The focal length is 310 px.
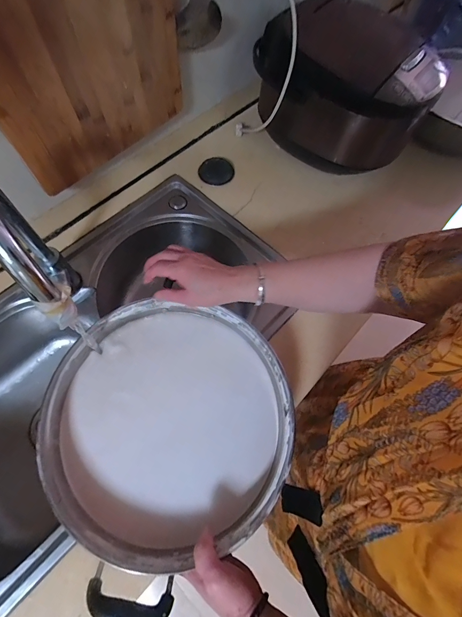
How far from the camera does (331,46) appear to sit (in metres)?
0.694

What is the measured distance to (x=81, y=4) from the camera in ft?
1.194

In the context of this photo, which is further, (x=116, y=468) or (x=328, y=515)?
(x=116, y=468)

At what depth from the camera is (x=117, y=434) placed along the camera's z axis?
440mm

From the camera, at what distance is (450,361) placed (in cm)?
23.0

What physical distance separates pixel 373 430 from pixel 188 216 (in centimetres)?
55.6

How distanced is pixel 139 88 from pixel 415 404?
597mm

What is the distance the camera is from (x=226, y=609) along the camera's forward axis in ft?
1.096

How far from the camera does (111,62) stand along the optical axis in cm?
44.0

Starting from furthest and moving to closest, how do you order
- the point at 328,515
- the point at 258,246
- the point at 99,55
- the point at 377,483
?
the point at 258,246
the point at 99,55
the point at 328,515
the point at 377,483

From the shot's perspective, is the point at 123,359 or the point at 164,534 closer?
the point at 164,534

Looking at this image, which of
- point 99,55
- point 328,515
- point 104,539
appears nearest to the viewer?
point 328,515

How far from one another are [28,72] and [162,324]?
383 mm

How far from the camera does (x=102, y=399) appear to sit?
1.482 feet

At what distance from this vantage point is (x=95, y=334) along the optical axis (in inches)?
17.85

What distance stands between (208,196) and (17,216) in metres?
0.393

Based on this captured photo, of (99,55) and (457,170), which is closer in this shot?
(99,55)

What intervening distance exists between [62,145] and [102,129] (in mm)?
75

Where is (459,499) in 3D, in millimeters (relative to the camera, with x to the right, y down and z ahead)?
(141, 118, 208)

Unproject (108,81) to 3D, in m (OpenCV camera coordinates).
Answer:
(-0.193, -0.357, 0.455)

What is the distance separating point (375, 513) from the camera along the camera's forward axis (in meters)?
0.246

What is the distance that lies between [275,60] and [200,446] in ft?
2.342

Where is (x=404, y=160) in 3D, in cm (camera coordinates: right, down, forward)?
(40.7, -35.1, 73.8)
